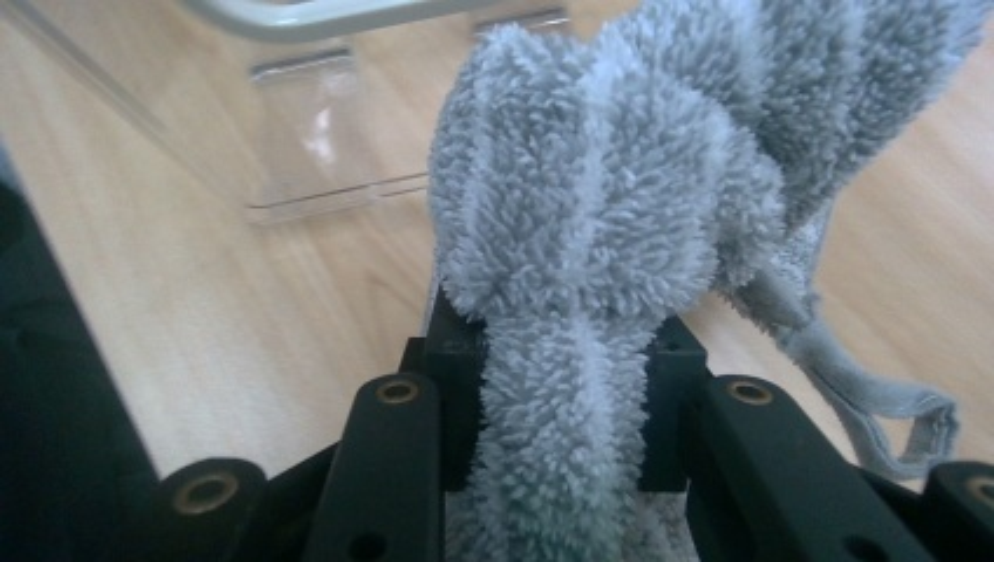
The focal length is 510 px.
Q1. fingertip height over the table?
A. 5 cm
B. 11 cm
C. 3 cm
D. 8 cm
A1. D

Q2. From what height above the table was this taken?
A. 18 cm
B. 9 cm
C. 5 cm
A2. A

